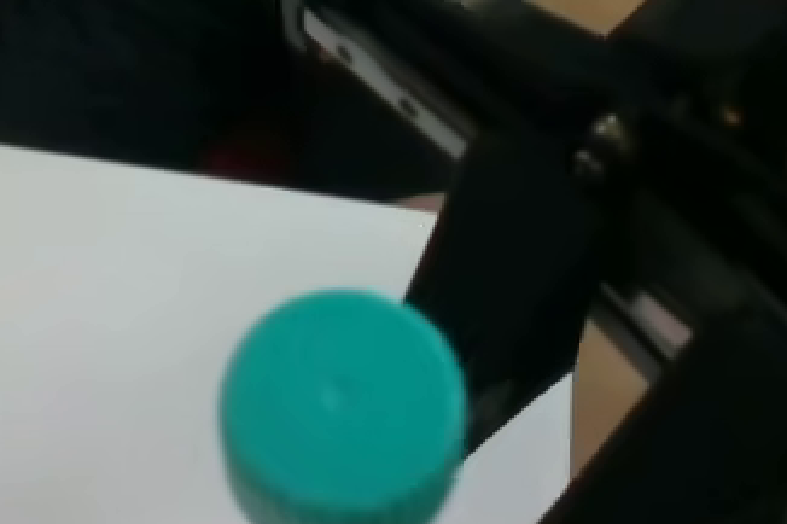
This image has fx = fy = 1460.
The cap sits 1.0cm from the gripper's fingertips.
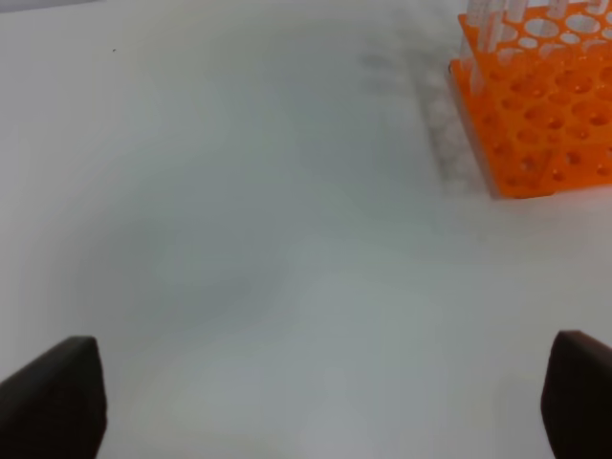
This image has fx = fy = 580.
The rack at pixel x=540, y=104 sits 35.3cm from the gripper's fingertips.
